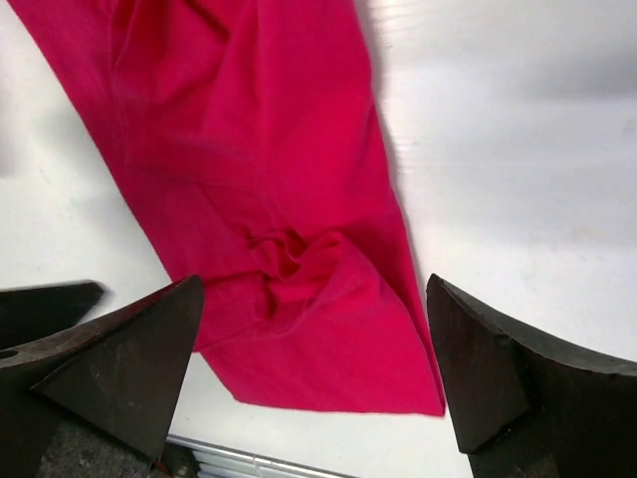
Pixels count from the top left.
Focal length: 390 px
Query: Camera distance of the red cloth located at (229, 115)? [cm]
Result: 24.5
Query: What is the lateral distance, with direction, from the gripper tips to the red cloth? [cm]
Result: left: 5.7
